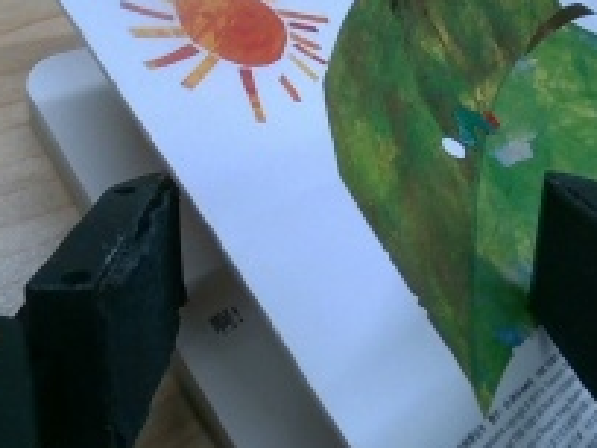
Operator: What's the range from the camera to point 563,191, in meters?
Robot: Measured from the camera, point 563,191 is 0.090 m away.
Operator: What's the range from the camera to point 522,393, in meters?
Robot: Measured from the camera, point 522,393 is 0.095 m away.
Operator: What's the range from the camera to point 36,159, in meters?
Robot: Measured from the camera, point 36,159 is 0.131 m away.
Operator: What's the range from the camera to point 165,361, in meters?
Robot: Measured from the camera, point 165,361 is 0.088 m away.
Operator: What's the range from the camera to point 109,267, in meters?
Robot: Measured from the camera, point 109,267 is 0.070 m away.
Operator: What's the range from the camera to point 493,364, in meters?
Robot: Measured from the camera, point 493,364 is 0.095 m away.
